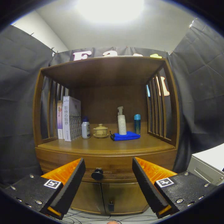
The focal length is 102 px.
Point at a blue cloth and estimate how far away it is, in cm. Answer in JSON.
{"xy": [125, 136], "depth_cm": 47.5}
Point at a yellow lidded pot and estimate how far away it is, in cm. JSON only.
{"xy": [100, 131], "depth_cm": 52.8}
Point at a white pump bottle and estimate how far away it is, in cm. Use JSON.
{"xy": [121, 122], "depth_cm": 56.3}
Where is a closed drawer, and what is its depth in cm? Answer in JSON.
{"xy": [120, 168], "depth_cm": 28.6}
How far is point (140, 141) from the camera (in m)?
0.43
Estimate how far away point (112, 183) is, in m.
0.28
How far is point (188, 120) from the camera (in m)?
0.83
